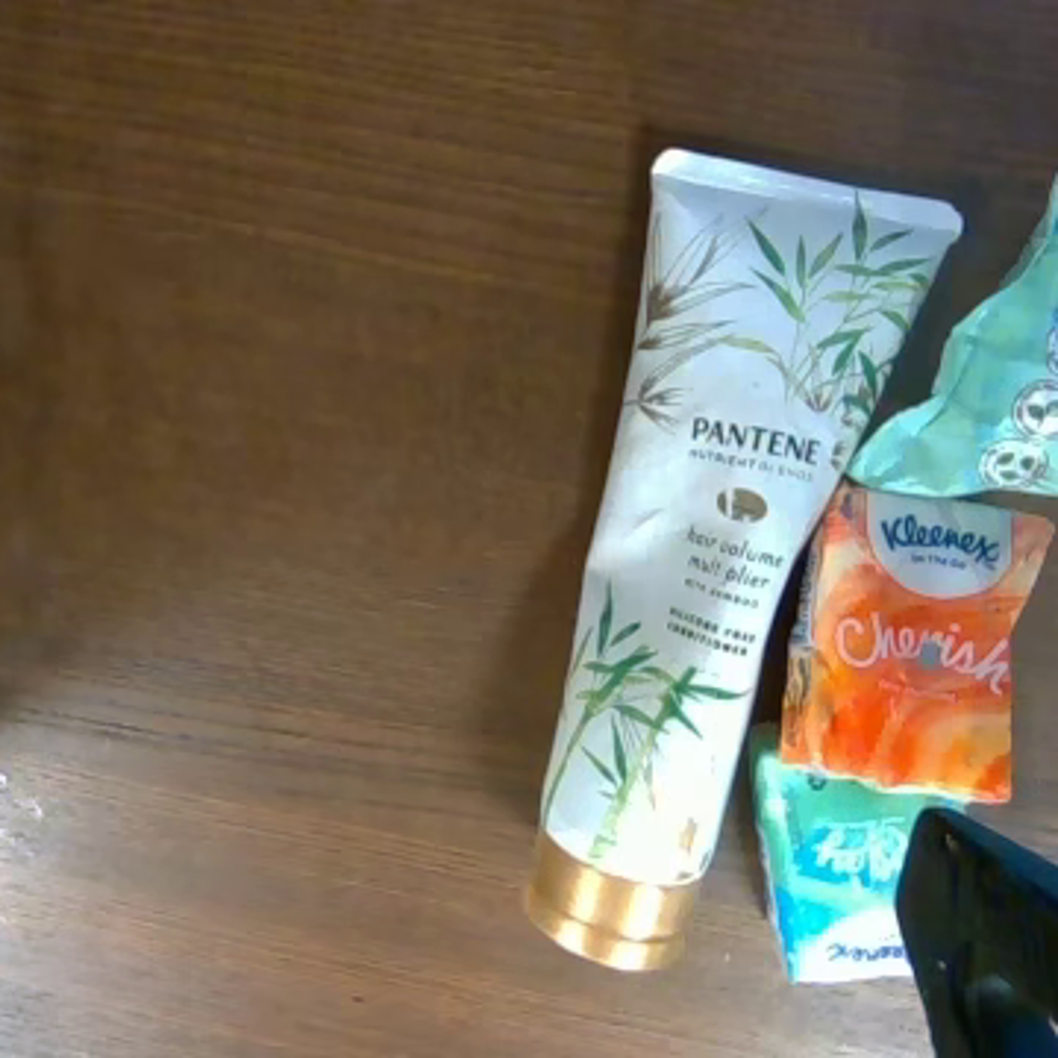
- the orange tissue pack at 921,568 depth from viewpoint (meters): 0.238
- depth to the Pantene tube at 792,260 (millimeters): 234
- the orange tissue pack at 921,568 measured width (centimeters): 5.0
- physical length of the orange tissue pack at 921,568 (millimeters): 74
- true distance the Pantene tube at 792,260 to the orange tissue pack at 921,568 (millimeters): 83
